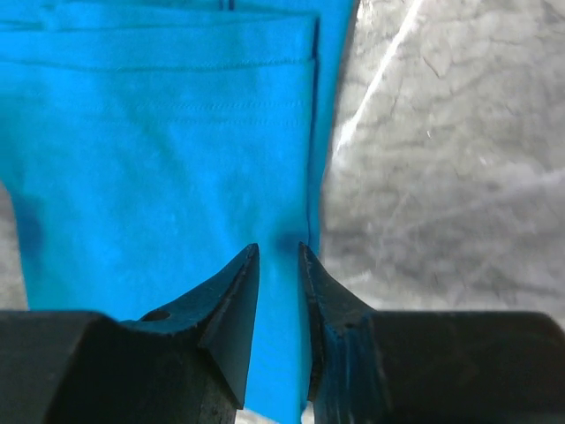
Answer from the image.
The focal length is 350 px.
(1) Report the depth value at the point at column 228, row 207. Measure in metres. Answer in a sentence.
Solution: The point at column 228, row 207 is at a depth of 0.163 m.
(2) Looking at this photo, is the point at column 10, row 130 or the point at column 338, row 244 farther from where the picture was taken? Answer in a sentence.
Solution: Between the point at column 10, row 130 and the point at column 338, row 244, the object deeper in the scene is the point at column 10, row 130.
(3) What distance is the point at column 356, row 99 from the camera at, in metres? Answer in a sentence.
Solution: From the lens, the point at column 356, row 99 is about 0.132 m away.
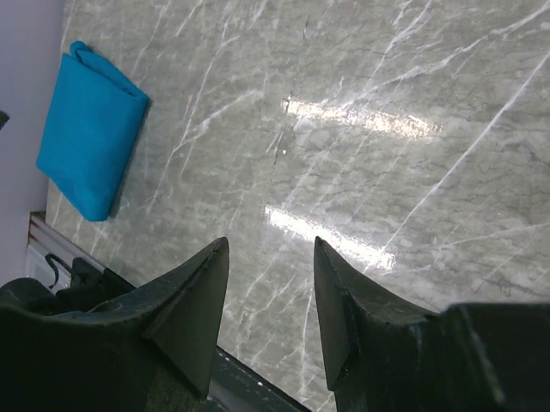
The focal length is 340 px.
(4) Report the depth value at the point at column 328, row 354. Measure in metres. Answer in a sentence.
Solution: The point at column 328, row 354 is at a depth of 0.099 m.
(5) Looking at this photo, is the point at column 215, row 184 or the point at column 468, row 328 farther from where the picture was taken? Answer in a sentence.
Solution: Between the point at column 215, row 184 and the point at column 468, row 328, the object deeper in the scene is the point at column 215, row 184.
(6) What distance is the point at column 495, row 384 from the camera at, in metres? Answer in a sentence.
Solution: From the lens, the point at column 495, row 384 is about 0.029 m away.
